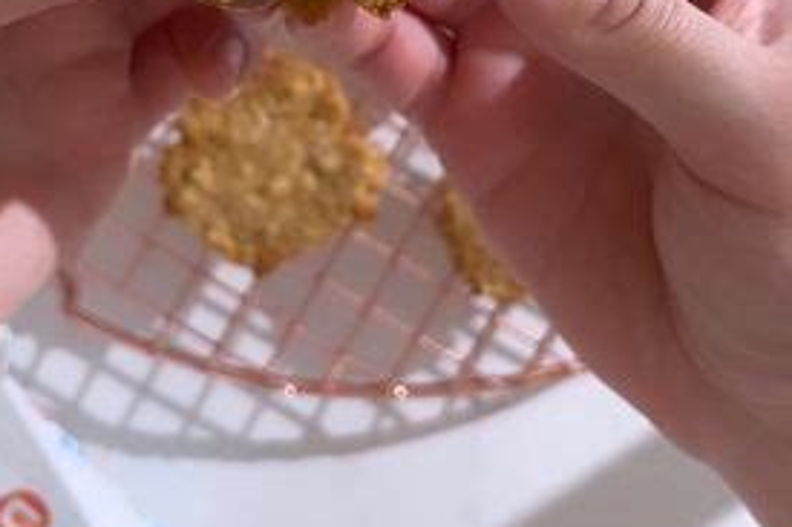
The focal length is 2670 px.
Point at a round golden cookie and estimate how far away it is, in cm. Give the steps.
Position in the image: (272, 165)
Edges: (168, 208), (361, 131)
Apparent span = √((361 - 168)² + (208 - 131)²) = 208 px
Actual span ≈ 5.3 cm
Distance from the camera = focal length × actual span / apparent span = 2670 × 5.3 / 208 = 68.0 cm
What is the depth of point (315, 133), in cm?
68.2
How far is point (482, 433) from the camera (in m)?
0.681
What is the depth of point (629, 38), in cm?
50.4
